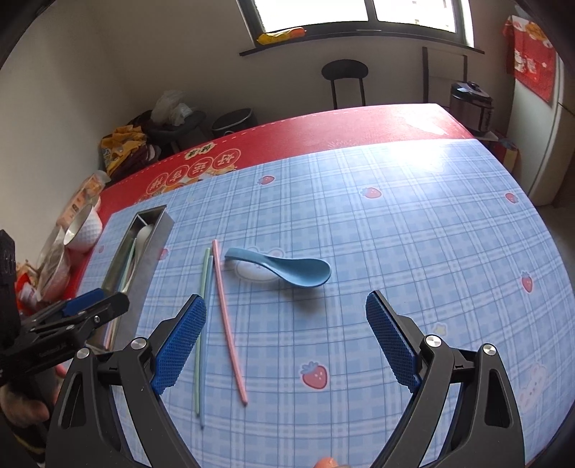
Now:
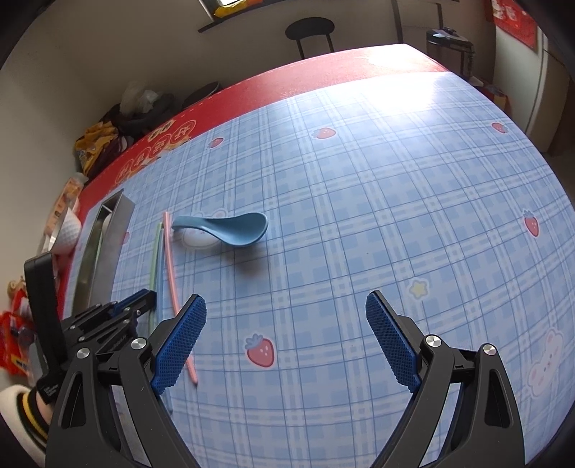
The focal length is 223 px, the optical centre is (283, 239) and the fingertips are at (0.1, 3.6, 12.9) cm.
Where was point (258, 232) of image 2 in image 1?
[322, 277]
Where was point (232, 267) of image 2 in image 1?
[290, 303]
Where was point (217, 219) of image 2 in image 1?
[277, 259]
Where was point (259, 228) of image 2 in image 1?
[323, 274]
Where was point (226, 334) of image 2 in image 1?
[283, 360]
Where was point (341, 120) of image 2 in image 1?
[385, 182]
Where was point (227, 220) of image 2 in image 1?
[289, 261]
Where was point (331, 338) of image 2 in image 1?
[375, 366]
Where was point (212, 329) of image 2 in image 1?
[268, 355]
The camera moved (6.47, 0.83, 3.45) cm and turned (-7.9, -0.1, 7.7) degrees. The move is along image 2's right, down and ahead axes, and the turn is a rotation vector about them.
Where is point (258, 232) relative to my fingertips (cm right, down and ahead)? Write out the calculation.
Match in image 1: (322, 277)
Lens distortion: small
Without the rotation = (322, 277) rotated by (7.9, 0.1, -7.7) degrees = (325, 240)
Parallax in x = 325 - 258 = 67 px
Pixels from centre = 325 - 283 = 42 px
Depth = (focal length * move right - pixels from centre * move ahead) / parallax = (223 * 6.47 - 42 * 3.45) / 67 = (1442.81 - 144.9) / 67 = 1297.91 / 67 = 19.4 cm
Right of the camera = (x - centre x) * depth / focal length = (258 - 283) * 19.4 / 223 = -2.2 cm
Down from the camera = (y - centre y) * depth / focal length = (232 - 239) * 19.4 / 223 = -0.6 cm
From the fingertips = (right, down, depth) - fingertips = (-2.2, -0.6, 19.4) - (0.1, 3.6, 12.9) = (-2.3, -4.2, 6.5) cm
Is that point where the fingertips would close? no
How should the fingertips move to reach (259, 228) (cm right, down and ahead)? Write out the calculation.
Match in image 1: (323, 274)
Lens distortion: small
Without the rotation = (323, 274) rotated by (7.9, 0.1, -7.7) degrees = (325, 237)
Parallax in x = 325 - 259 = 66 px
Pixels from centre = 325 - 283 = 42 px
Depth = (focal length * move right - pixels from centre * move ahead) / parallax = (223 * 6.47 - 42 * 3.45) / 66 = (1442.81 - 144.9) / 66 = 1297.91 / 66 = 19.7 cm
Right of the camera = (x - centre x) * depth / focal length = (259 - 283) * 19.7 / 223 = -2.1 cm
Down from the camera = (y - centre y) * depth / focal length = (228 - 239) * 19.7 / 223 = -1.0 cm
From the fingertips = (right, down, depth) - fingertips = (-2.1, -1.0, 19.7) - (0.1, 3.6, 12.9) = (-2.2, -4.6, 6.8) cm
Is that point where the fingertips would close? no
